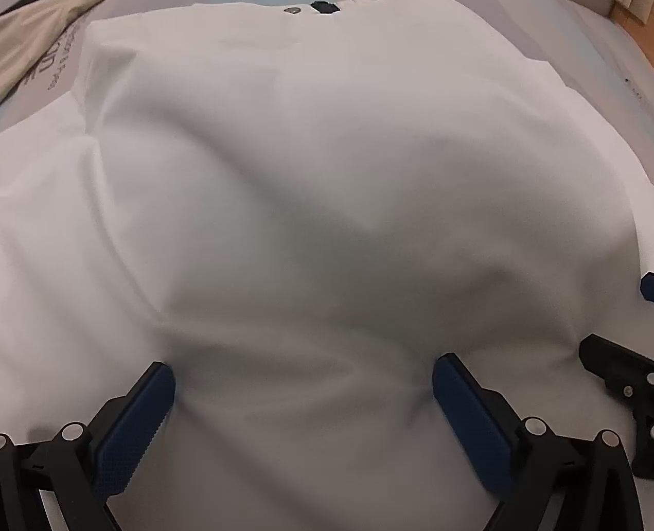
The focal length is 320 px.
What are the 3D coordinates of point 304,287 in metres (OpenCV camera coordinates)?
(-0.008, 0.008, 0.113)

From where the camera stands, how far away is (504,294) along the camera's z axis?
108mm

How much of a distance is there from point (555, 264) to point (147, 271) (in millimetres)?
164

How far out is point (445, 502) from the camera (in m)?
0.09

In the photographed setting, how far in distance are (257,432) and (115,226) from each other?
0.10 metres

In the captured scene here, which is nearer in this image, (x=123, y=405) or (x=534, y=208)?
(x=123, y=405)

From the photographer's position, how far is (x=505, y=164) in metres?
0.11

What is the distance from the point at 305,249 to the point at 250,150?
1.90 inches

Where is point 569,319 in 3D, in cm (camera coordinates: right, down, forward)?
(10.3, 2.1, 10.5)

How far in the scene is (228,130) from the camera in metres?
0.12

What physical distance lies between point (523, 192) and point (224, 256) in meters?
0.12

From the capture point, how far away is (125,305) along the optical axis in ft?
0.35

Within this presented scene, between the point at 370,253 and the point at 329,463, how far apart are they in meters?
0.07

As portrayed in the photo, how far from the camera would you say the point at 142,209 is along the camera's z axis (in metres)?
0.12

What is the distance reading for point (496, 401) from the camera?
3.04 inches

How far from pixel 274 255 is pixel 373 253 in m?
0.04

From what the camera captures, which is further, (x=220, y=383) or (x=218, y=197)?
(x=218, y=197)

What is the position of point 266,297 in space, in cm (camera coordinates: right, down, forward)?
(-2.2, 1.1, 11.1)

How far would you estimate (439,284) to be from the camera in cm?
11.0

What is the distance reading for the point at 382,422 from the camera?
9.9 cm

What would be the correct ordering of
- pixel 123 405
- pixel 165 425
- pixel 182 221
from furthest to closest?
pixel 182 221 > pixel 165 425 > pixel 123 405

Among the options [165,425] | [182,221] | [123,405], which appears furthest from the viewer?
[182,221]

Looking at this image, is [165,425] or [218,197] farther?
[218,197]
